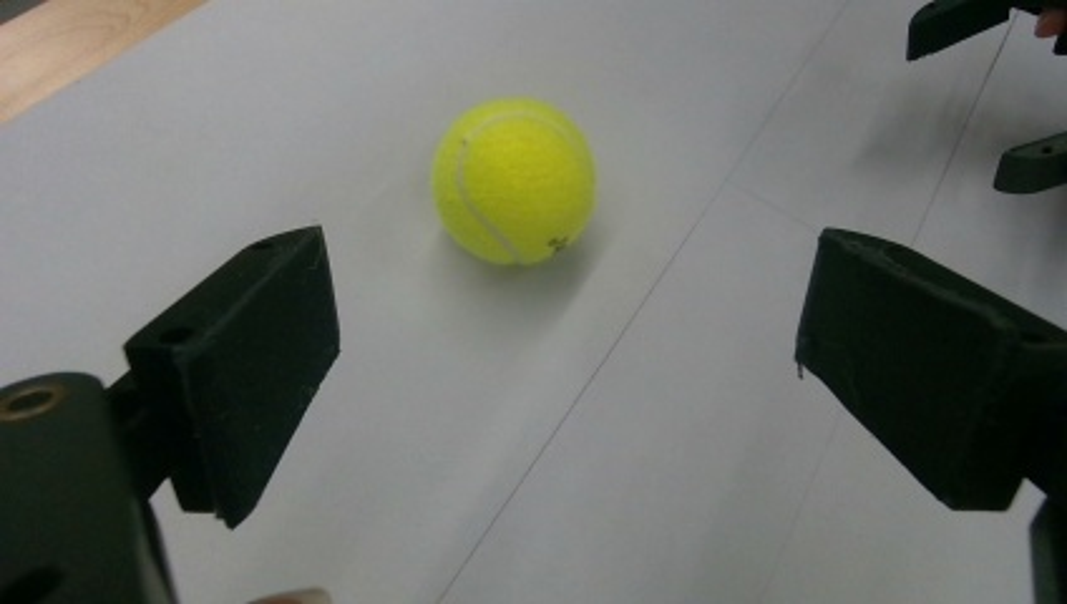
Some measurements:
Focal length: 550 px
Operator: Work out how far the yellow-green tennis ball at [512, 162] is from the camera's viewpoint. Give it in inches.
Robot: 7.6
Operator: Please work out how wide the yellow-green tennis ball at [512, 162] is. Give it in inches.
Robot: 2.4
